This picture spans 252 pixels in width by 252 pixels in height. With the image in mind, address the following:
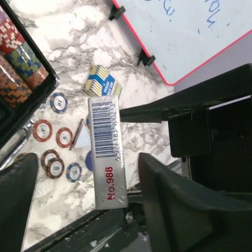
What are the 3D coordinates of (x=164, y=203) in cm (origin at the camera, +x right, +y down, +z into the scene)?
(1.5, 3.1, 9.2)

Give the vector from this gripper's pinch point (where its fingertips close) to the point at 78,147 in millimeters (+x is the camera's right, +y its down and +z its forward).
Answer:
(-75, 23, 312)

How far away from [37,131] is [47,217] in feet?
0.527

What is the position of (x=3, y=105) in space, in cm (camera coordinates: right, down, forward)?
(-17.9, -2.9, 31.1)

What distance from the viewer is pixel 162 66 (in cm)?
65.2

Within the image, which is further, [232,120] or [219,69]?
[219,69]

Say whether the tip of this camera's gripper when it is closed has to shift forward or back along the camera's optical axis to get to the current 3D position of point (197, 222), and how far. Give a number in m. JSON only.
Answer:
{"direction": "back", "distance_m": 0.083}

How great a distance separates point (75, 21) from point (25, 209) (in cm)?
42.9

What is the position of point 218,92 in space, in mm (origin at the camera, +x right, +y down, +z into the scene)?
(68, -25, 179)

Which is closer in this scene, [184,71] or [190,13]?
[190,13]

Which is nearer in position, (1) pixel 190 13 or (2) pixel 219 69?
(1) pixel 190 13

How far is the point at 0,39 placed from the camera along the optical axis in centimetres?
29.0

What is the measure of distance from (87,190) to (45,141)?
15.4 centimetres

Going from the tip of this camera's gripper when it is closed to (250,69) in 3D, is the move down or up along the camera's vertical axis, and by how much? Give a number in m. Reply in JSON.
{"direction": "up", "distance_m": 0.060}

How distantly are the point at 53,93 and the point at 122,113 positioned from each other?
252mm

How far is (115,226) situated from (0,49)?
465 mm

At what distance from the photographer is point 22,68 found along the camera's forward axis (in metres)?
0.316

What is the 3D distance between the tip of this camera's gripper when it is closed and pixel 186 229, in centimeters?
8.8

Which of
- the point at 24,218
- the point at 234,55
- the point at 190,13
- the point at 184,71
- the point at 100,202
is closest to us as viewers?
the point at 24,218

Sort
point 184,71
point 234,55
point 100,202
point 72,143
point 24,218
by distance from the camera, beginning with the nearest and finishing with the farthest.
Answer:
point 24,218 < point 100,202 < point 72,143 < point 184,71 < point 234,55

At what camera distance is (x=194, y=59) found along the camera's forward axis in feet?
2.186

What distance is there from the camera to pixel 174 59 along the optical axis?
0.651m

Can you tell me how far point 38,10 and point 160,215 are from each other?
1.342 ft

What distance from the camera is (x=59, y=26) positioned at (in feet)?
1.377

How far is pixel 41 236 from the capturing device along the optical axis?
0.388 metres

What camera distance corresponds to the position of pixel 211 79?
0.183 m

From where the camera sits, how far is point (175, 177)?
102 mm
